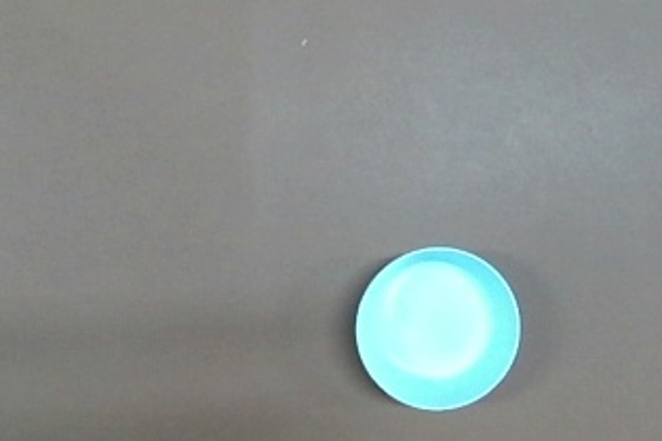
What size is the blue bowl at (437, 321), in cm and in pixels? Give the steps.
Actual size ≈ 12.3 cm
Opposite edges: (438, 247), (438, 410)
Apparent size = 410 − 247 = 163 px
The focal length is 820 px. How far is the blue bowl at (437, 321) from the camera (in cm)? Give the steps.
Distance = focal length × actual size ÷ apparent size = 820 × 12.3 ÷ 163 = 61.9 cm
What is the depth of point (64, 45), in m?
0.621
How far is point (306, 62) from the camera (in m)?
0.621
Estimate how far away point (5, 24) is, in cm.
62.0
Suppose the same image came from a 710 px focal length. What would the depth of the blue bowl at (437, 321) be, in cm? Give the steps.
Distance = focal length × actual size ÷ apparent size = 710 × 12.3 ÷ 163 = 53.6 cm
